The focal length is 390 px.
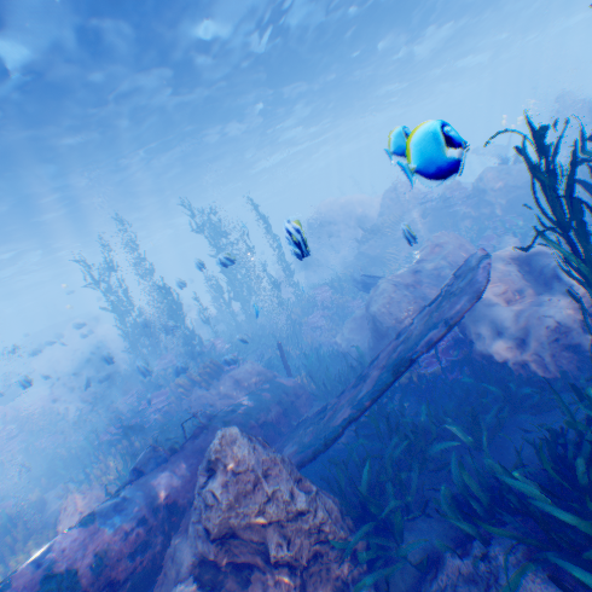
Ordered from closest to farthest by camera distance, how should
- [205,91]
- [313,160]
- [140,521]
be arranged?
[140,521]
[205,91]
[313,160]

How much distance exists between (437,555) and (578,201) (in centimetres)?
461

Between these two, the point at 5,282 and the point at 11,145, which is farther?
the point at 5,282

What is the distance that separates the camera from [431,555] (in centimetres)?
533

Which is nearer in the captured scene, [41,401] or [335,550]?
[335,550]

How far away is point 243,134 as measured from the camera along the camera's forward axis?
28125mm

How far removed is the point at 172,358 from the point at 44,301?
218 feet

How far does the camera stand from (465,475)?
5.01 m

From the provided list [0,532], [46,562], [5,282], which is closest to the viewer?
[46,562]

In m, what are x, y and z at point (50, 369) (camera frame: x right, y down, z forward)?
(-22.44, 6.51, 35.71)

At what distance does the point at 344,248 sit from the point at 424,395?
22191mm

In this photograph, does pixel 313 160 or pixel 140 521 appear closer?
pixel 140 521

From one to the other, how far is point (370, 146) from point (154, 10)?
62299 mm

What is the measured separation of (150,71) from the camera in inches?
582

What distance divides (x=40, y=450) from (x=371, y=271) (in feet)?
56.8

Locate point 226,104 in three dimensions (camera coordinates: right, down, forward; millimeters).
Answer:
(-3992, -11058, 21294)

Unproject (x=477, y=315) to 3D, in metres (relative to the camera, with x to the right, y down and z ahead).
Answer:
(3.71, 0.37, 7.99)

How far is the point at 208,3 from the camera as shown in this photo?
12.3 metres

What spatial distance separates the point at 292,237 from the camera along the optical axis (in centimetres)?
406

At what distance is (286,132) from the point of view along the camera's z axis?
108ft

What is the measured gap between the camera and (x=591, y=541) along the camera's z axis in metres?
4.09

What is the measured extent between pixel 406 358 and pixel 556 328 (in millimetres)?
2903

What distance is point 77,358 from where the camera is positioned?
3692 centimetres
